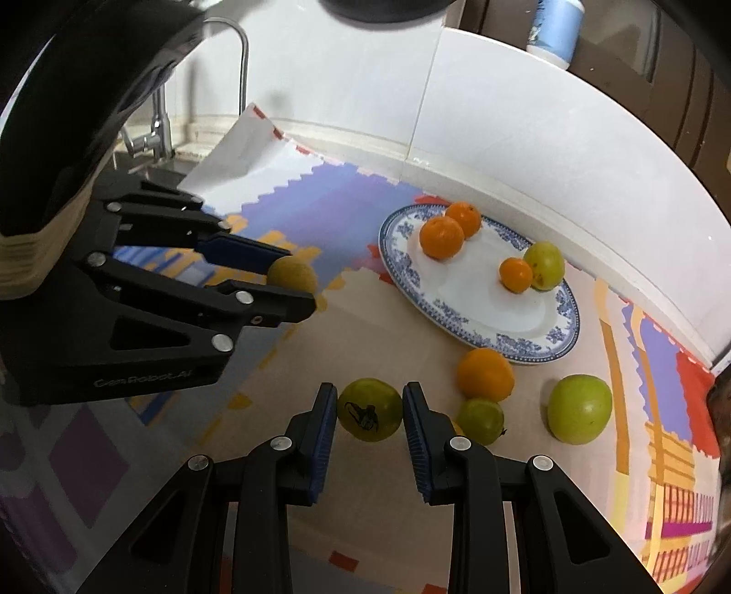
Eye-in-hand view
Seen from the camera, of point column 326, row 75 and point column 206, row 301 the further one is point column 326, row 75.
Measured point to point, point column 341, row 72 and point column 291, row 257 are 334 mm apart.
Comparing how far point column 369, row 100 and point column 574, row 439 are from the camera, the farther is point column 369, row 100.
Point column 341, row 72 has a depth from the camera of 283 mm.
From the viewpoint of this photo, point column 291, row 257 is 146 mm away.
